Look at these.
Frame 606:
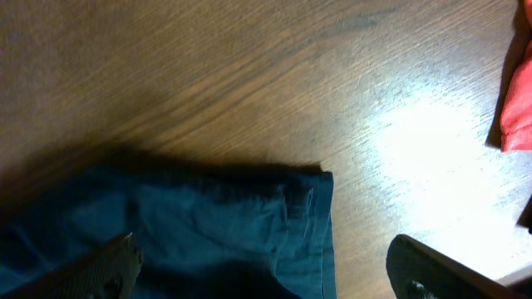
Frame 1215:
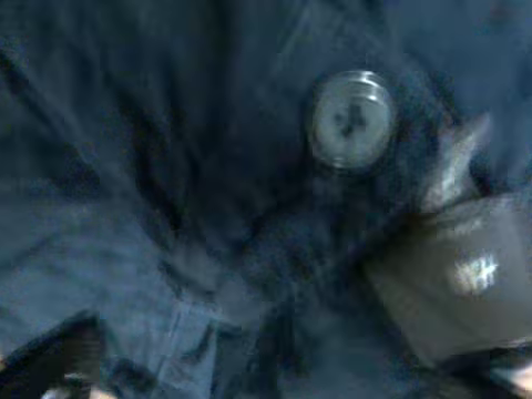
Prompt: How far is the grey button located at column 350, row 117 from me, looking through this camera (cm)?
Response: It's about 12.0 cm away.

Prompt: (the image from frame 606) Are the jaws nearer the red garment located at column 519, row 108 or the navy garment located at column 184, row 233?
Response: The navy garment — that one's closer.

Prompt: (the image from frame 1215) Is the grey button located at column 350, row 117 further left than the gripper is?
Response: No.

